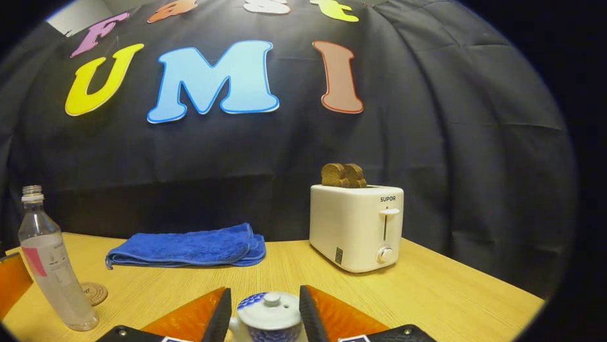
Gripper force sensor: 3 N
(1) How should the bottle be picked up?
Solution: Grip its body gently and keep it upright.
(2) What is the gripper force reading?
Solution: It reads 3 N.
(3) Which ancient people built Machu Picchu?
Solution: Machu Picchu was built by the Inca.
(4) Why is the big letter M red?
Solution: The big letter M is actually light blue, not red.
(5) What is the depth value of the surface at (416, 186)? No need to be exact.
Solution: 62 centimeters.
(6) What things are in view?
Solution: I can see a bottle, a folded cloth, a toaster with bread, a small lidded pot, a round coaster, a table, gripper fingers and colorful letters on a dark backdrop.
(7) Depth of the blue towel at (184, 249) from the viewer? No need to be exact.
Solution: 35 centimeters.
